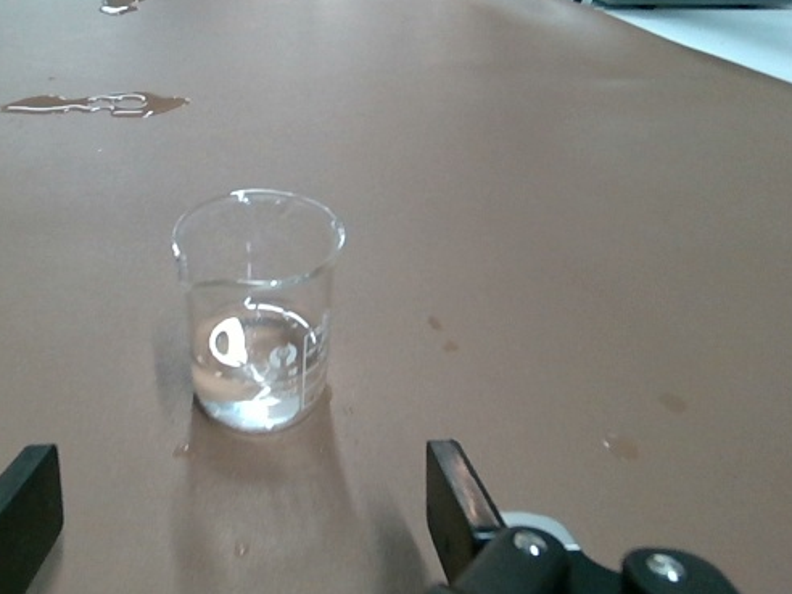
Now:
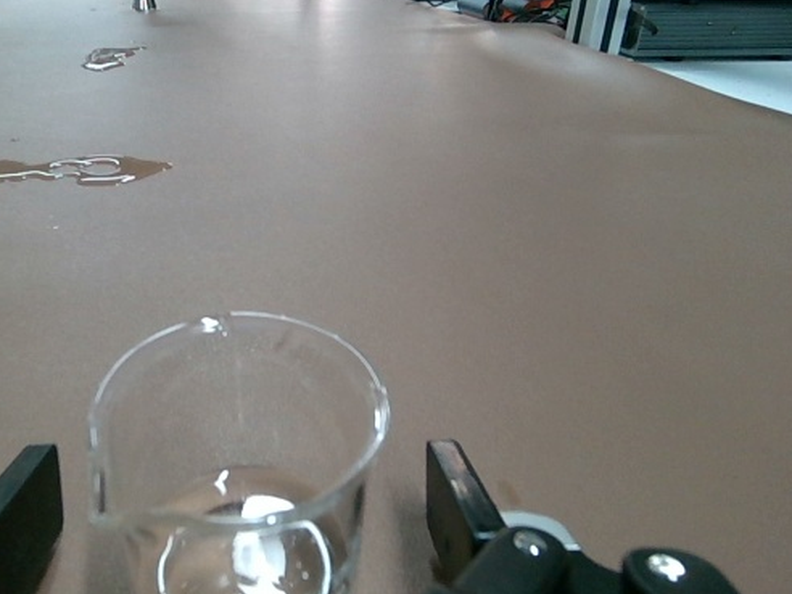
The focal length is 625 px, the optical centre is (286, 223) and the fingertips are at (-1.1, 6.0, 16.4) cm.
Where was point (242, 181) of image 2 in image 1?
[249, 114]
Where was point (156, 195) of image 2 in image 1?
[178, 125]
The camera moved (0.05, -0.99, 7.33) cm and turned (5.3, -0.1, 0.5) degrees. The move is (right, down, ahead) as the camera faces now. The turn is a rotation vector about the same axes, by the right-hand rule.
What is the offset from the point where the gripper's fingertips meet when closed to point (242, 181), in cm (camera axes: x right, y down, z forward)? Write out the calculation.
Match in image 1: (249, 114)
Lens distortion: small
Corrected for the turn = (249, 114) rotated by (-5.3, 0.1, -0.5) degrees = (250, 173)
Parallax in x = 250 - 242 = 8 px, too small to triangulate
Estimated depth ≈ 34.8 cm
Right of the camera = (x - centre x) * depth / focal length = (242 - 286) * 34.8 / 625 = -2.4 cm
Down from the camera = (y - centre y) * depth / focal length = (181 - 223) * 34.8 / 625 = -2.3 cm
Offset = (right, down, depth) - fingertips = (-2.4, -2.3, 34.8) - (-1.1, 6.0, 16.4) = (-1.3, -8.3, 18.4) cm
Would closing now pinch that exact spot? no
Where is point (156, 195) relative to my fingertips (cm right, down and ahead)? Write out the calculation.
Match in image 1: (178, 125)
Lens distortion: small
Corrected for the turn = (178, 125) rotated by (-5.3, 0.1, -0.5) degrees = (180, 185)
Parallax in x = 180 - 156 = 24 px
Pixels from centre = 180 - 286 = -106 px
Depth = (focal length * move right - pixels from centre * move ahead) / parallax = (625 * 0.05 - (-106) * 7.33) / 24 = (31.25 - (-776.98)) / 24 = 808.23 / 24 = 33.7 cm
Right of the camera = (x - centre x) * depth / focal length = (156 - 286) * 33.7 / 625 = -7.0 cm
Down from the camera = (y - centre y) * depth / focal length = (195 - 223) * 33.7 / 625 = -1.5 cm
Offset = (right, down, depth) - fingertips = (-7.0, -1.5, 33.7) - (-1.1, 6.0, 16.4) = (-5.9, -7.5, 17.3) cm
Would closing now pinch that exact spot? no
